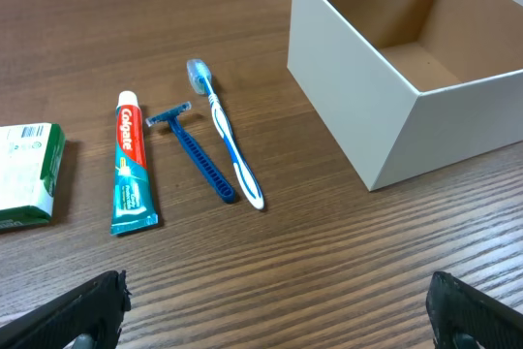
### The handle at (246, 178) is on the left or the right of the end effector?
Left

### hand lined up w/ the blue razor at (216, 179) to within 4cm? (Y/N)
N

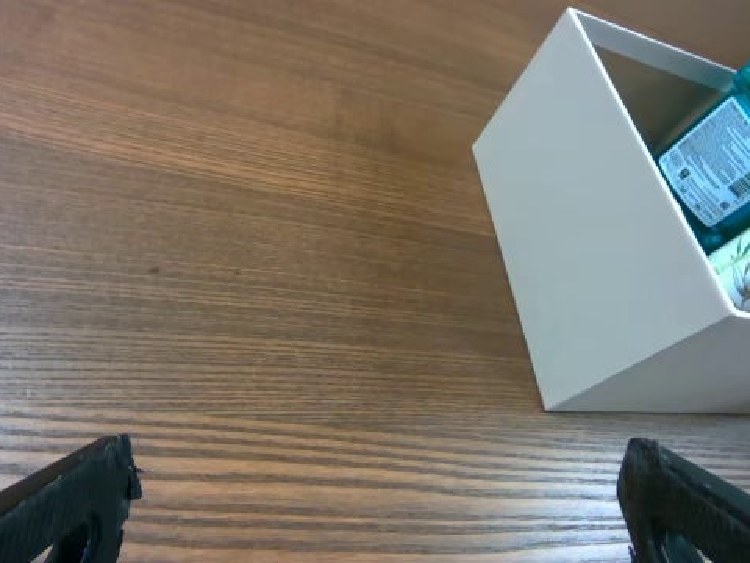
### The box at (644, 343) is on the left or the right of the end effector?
Right

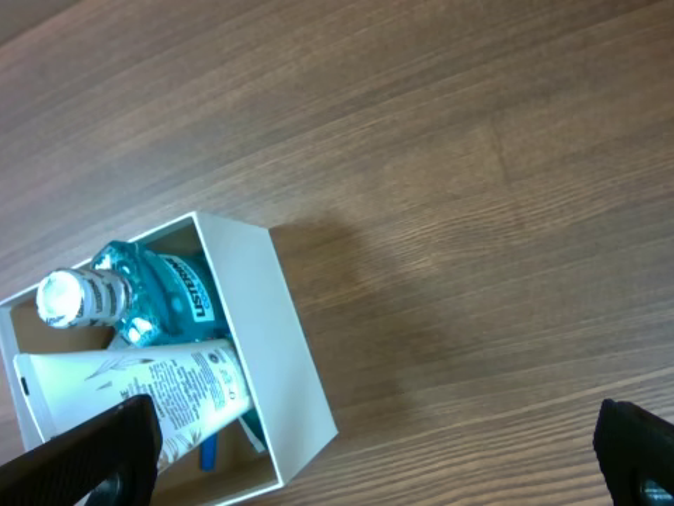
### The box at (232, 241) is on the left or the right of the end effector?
Left

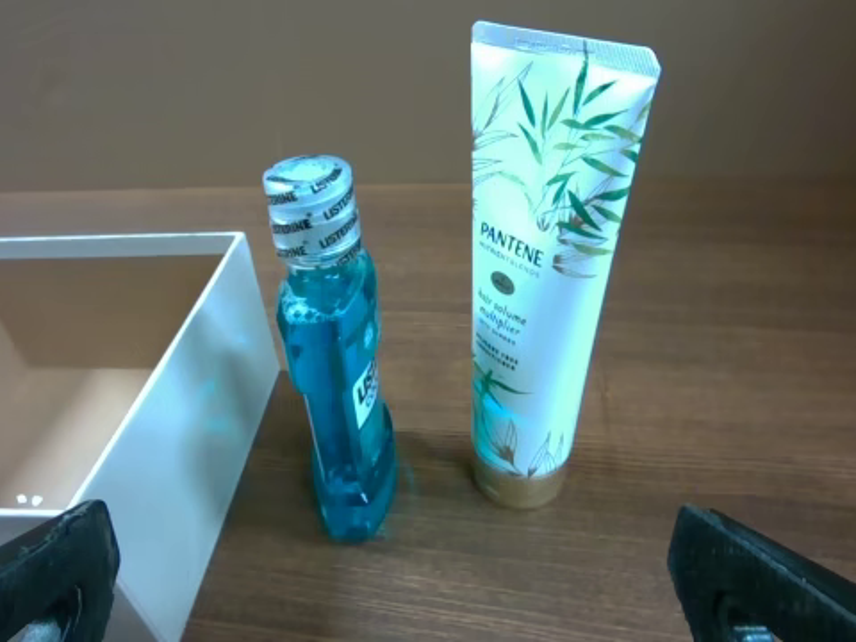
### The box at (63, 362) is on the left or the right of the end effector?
Left

